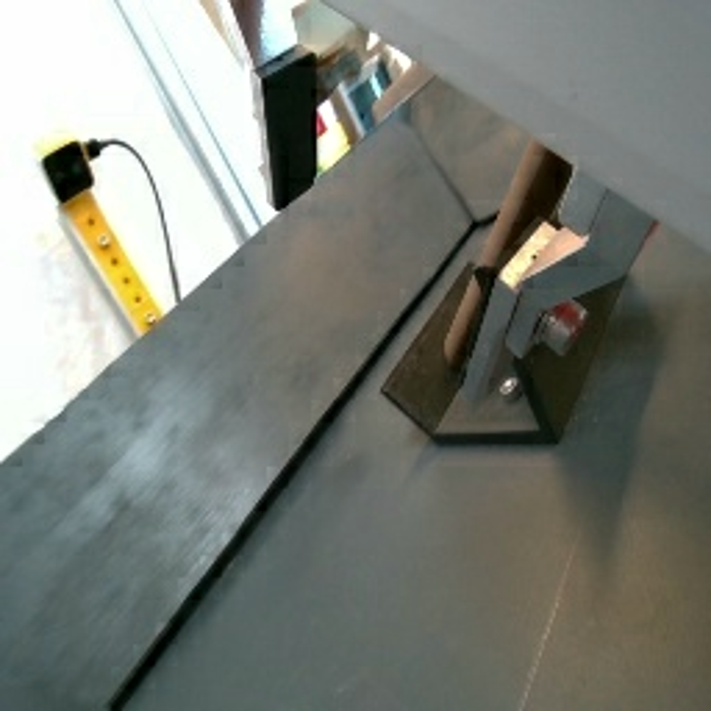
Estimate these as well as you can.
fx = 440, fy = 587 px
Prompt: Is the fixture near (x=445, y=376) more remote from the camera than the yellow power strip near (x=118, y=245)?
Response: nope

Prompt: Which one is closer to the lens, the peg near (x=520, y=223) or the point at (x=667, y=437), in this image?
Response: the point at (x=667, y=437)

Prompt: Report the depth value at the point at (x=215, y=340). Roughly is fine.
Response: 17 inches

